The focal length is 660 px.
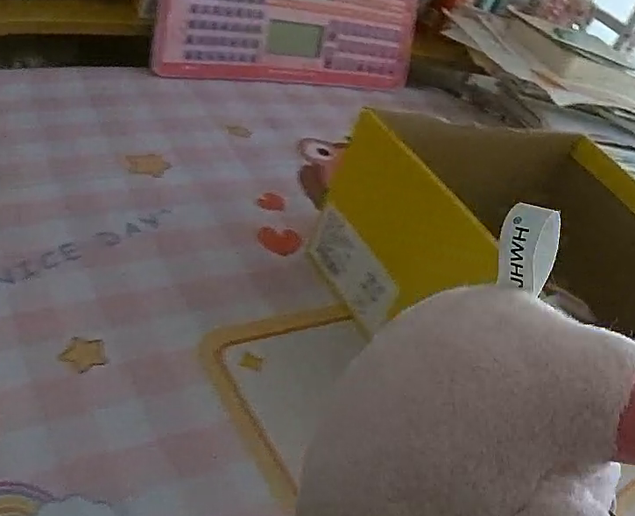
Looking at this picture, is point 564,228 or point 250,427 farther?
point 564,228

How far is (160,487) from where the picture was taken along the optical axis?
0.29 metres

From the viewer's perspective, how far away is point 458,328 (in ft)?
0.36

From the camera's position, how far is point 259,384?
364mm

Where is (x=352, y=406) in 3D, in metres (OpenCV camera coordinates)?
(0.006, 0.026, 0.113)

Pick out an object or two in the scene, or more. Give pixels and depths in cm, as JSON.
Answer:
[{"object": "pink plush toy", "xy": [474, 460], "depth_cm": 10.0}]

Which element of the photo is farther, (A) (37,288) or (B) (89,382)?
(A) (37,288)

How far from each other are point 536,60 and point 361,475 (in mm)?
788

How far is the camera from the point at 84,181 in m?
0.47

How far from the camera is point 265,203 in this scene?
510 mm

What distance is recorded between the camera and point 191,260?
43.1 centimetres

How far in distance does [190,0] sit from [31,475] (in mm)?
490

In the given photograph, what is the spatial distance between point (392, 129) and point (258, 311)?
146mm

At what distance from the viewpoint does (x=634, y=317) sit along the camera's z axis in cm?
49.2

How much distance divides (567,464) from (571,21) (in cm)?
97.7

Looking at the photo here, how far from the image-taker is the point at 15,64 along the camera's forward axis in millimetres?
598

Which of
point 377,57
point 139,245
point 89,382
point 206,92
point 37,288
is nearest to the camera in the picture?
point 89,382

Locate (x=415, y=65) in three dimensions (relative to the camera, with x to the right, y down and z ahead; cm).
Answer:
(12.2, -26.2, 85.3)
